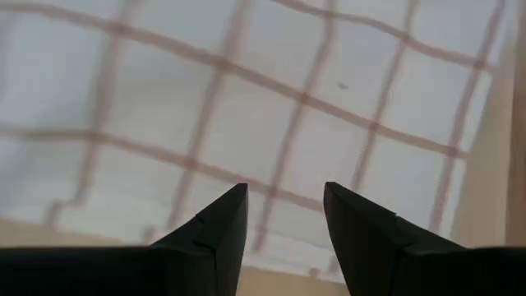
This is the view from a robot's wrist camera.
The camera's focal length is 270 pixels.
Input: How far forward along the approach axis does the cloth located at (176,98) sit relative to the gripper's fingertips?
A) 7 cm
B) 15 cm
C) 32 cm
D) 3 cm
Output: A)
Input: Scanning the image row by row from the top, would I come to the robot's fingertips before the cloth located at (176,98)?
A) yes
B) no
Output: B)
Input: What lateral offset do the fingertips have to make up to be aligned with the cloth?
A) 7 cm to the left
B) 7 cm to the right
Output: A)
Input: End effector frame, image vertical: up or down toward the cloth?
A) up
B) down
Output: A)
